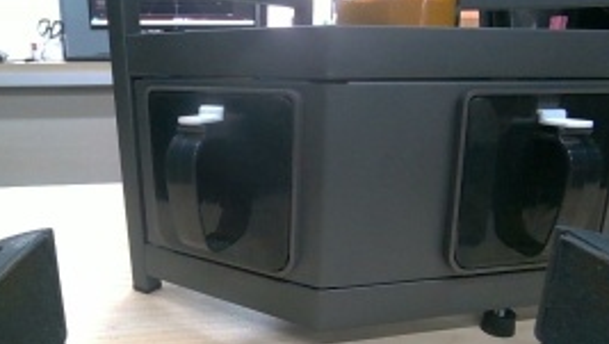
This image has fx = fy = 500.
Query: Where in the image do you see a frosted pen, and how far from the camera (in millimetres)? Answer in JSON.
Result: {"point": null, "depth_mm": null}
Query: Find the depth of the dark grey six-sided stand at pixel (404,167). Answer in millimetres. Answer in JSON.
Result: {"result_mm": 211}
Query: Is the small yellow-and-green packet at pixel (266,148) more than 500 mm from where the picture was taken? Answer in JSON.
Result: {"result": null}
